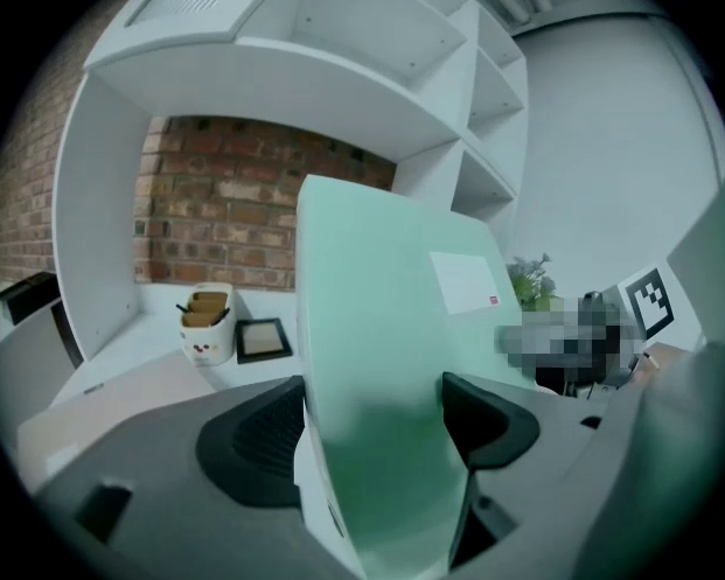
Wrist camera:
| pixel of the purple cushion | purple cushion not found |
